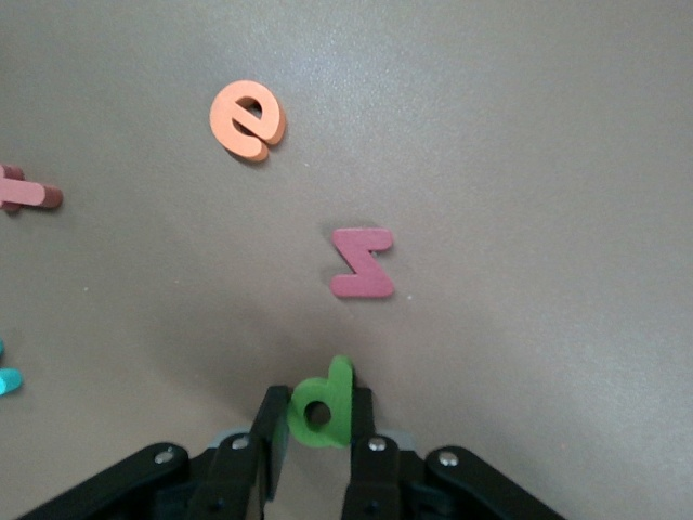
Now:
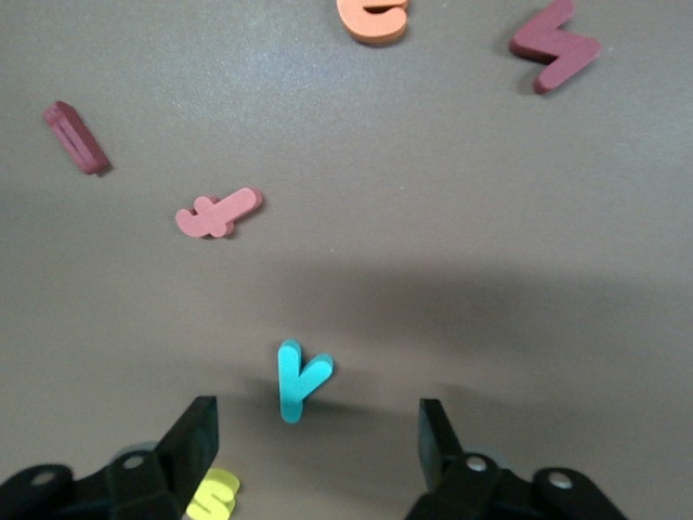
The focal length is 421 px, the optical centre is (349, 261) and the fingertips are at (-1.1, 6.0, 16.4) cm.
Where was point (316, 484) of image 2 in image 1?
out of view
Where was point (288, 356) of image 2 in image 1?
out of view
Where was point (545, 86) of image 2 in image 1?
[334, 289]
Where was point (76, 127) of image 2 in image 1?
out of view
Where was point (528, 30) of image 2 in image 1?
[347, 236]
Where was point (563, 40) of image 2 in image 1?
[366, 264]
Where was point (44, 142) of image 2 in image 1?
out of view
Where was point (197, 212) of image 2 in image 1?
out of view
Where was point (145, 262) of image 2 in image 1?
out of view
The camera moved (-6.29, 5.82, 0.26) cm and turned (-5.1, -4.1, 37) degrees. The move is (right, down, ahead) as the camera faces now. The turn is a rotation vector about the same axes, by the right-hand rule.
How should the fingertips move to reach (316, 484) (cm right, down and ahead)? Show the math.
Same point in image 1: out of view, so can't triangulate
Depth by eye ≈ 19.2 cm
Right of the camera = (x - centre x) * depth / focal length = (316 - 349) * 19.2 / 421 = -1.5 cm
Down from the camera = (y - centre y) * depth / focal length = (484 - 261) * 19.2 / 421 = 10.2 cm
Offset = (right, down, depth) - fingertips = (-1.5, 10.2, 19.2) - (-1.1, 6.0, 16.4) = (-0.4, 4.2, 2.8) cm
Would closing now pinch that exact spot? no
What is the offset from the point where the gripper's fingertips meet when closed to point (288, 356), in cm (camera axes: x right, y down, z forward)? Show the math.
Same point in image 1: out of view, so can't triangulate
Depth by eye ≈ 17.3 cm
Right of the camera = (x - centre x) * depth / focal length = (288 - 349) * 17.3 / 421 = -2.5 cm
Down from the camera = (y - centre y) * depth / focal length = (356 - 261) * 17.3 / 421 = 3.9 cm
Offset = (right, down, depth) - fingertips = (-2.5, 3.9, 17.3) - (-1.1, 6.0, 16.4) = (-1.4, -2.1, 0.9) cm
Would closing now pinch that exact spot? no
